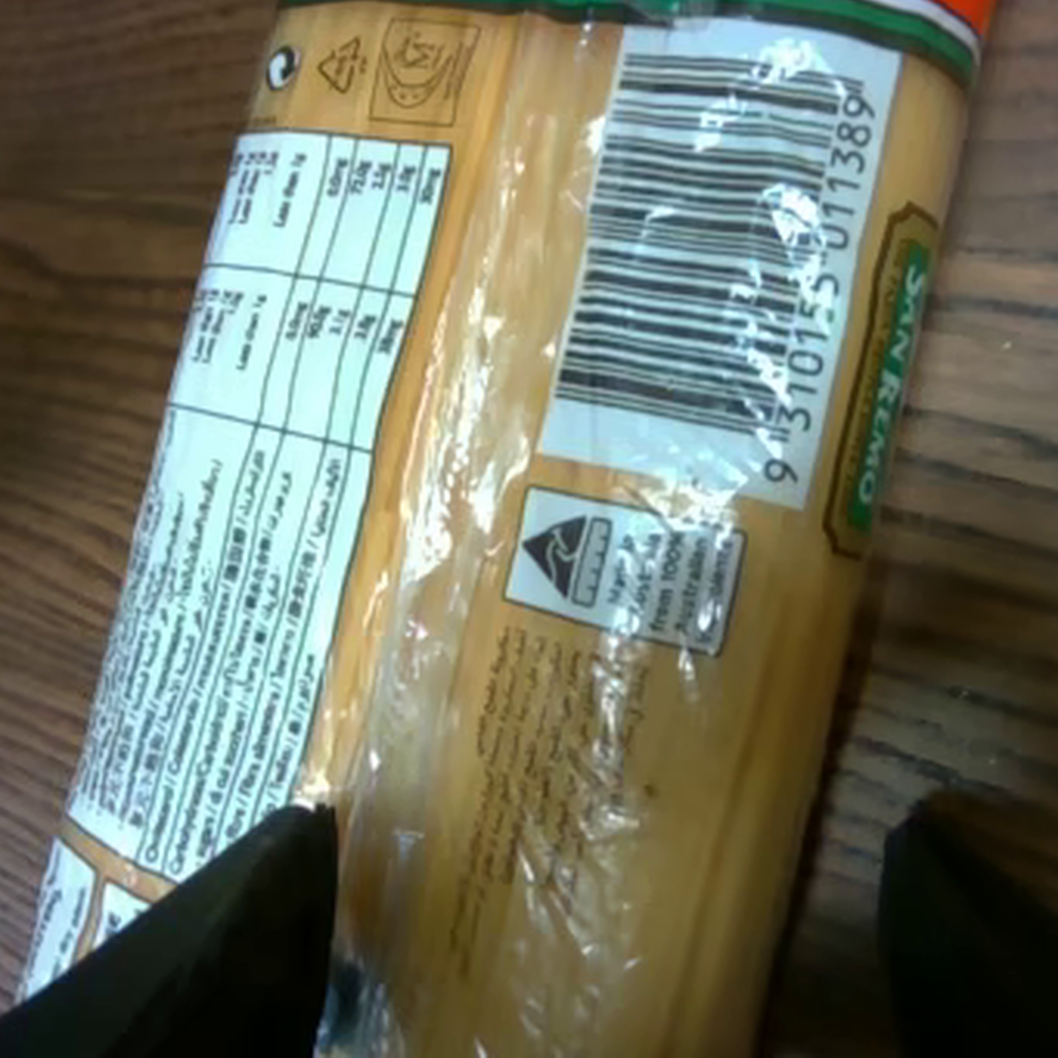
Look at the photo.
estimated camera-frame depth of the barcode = 9.3 centimeters
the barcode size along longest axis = 3.9 centimeters
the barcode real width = 2.5 centimeters
